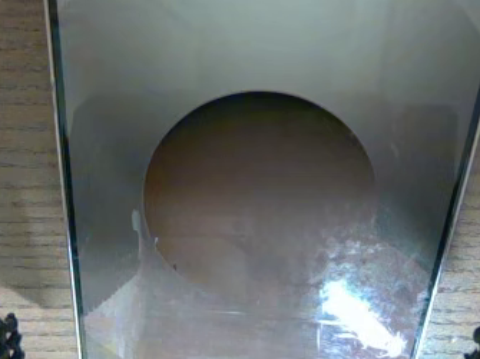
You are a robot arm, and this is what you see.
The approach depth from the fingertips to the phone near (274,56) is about 20 mm.
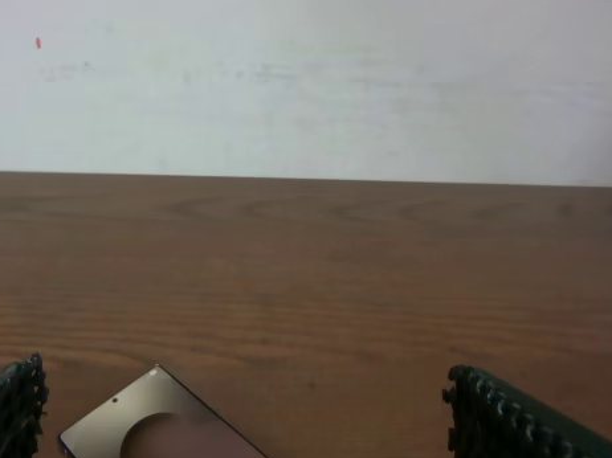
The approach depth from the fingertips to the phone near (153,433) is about 106 mm.
